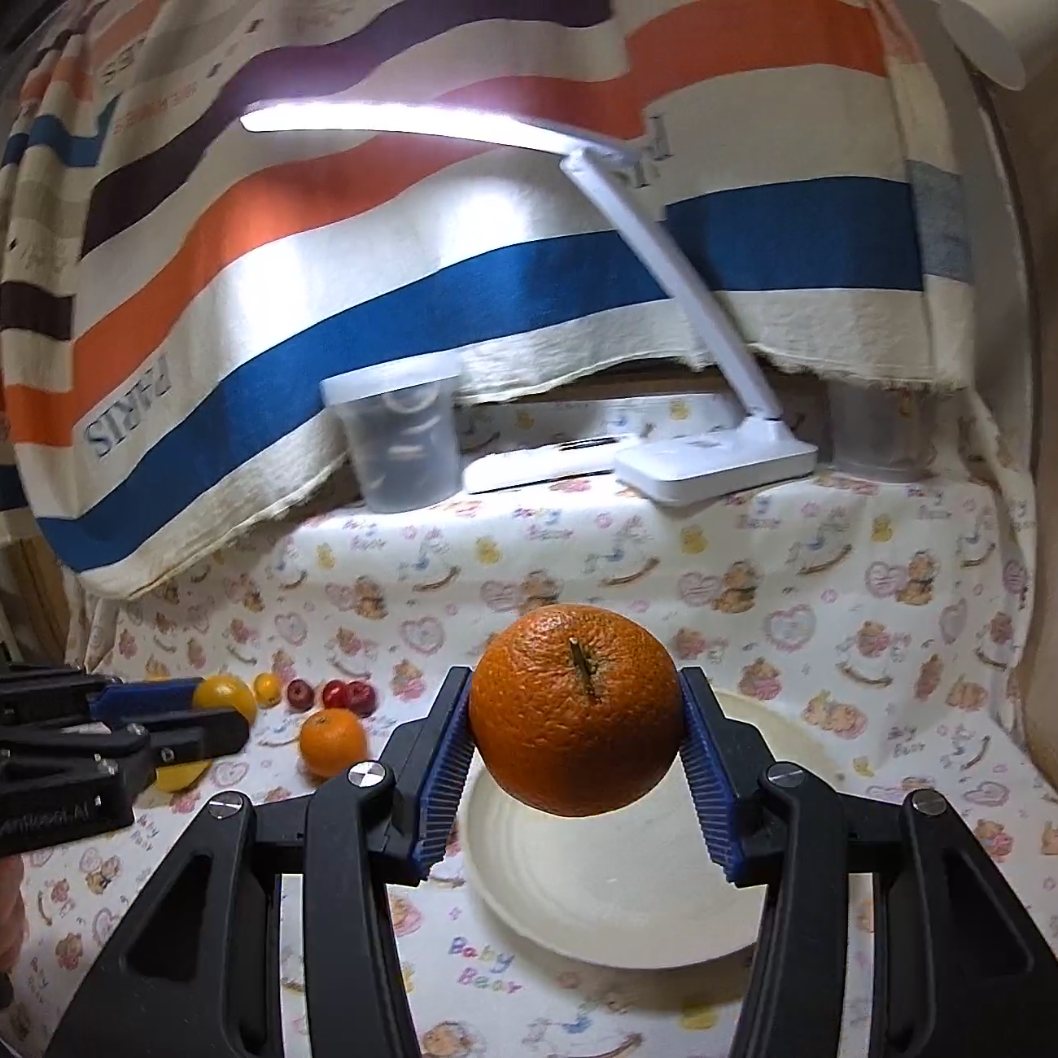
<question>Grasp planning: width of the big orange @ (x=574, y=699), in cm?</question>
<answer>4.4cm.</answer>
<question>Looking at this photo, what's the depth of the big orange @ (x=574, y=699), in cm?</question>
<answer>9.2cm.</answer>
